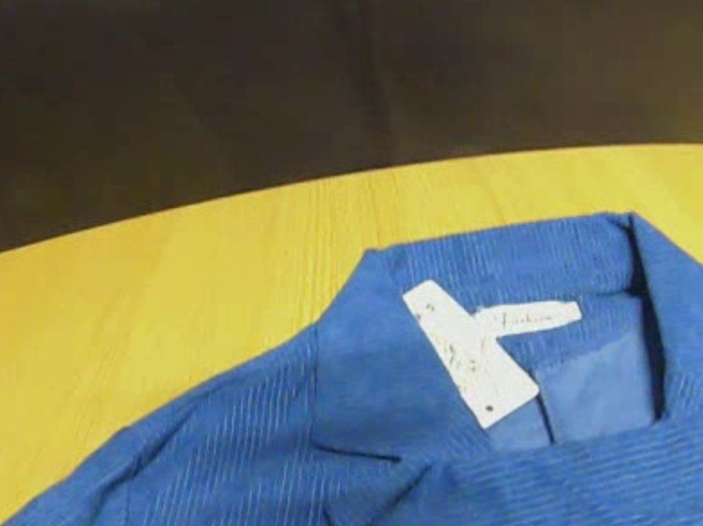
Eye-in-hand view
Input: Taking depth into account, what's the distance between the point at (338, 13) and the point at (570, 392) in centimetres? Answer in JSON.
Output: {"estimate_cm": 27.0}
Input: What depth would a depth sensor at the camera report for the point at (382, 476) in centimetres? Answer in JSON.
Output: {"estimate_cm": 21.6}
Input: What distance is the point at (338, 13) from the camera at in centimetres? Answer in JSON.
Output: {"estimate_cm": 34.3}
Input: Please tell me the depth of the point at (570, 392) as seen from the camera. (in centimetres) Answer in JSON.
Output: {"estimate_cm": 23.6}
Input: How much is the distance from the point at (382, 476) to the point at (401, 79) in centimetres? Answer in JSON.
Output: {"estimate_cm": 28.3}
Input: As seen in the photo, which lies farther from the camera: the point at (123, 370) or the point at (94, 440)? Answer in JSON.
Output: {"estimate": "point at (123, 370)"}
Input: What's the z-distance of the point at (468, 42) from the camera in centimetres? Answer in JSON.
Output: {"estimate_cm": 35.7}
